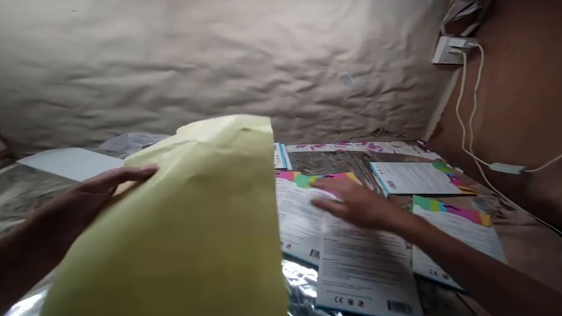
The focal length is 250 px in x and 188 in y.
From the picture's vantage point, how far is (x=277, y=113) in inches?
25.98

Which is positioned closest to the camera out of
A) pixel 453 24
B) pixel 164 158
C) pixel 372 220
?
pixel 164 158

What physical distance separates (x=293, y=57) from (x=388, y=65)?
0.836 feet

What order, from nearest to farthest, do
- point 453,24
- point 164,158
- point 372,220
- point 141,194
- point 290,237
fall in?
point 141,194, point 164,158, point 372,220, point 290,237, point 453,24

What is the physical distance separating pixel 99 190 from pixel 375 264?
398 mm

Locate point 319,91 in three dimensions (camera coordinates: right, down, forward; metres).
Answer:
(0.103, -0.233, 0.626)

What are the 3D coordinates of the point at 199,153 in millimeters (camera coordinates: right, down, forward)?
(-95, -9, 298)

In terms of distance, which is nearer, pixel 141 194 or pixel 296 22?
pixel 141 194

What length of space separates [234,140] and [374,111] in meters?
0.55

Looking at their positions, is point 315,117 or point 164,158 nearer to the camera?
point 164,158

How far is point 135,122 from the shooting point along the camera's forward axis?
2.146ft

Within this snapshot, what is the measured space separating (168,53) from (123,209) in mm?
450

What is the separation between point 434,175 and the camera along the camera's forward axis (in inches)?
24.78

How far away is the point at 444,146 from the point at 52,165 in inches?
40.26

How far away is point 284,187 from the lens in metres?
0.56

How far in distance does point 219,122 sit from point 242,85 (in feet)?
1.04

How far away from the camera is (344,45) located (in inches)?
20.99

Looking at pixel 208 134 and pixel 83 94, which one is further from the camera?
pixel 83 94

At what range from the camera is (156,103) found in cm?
61.0

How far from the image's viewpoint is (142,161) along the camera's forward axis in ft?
1.00

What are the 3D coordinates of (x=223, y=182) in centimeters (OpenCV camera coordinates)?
(-6.3, 3.3, 29.1)

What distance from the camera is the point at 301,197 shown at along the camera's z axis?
0.53 meters

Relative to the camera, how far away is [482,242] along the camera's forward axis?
0.47 meters
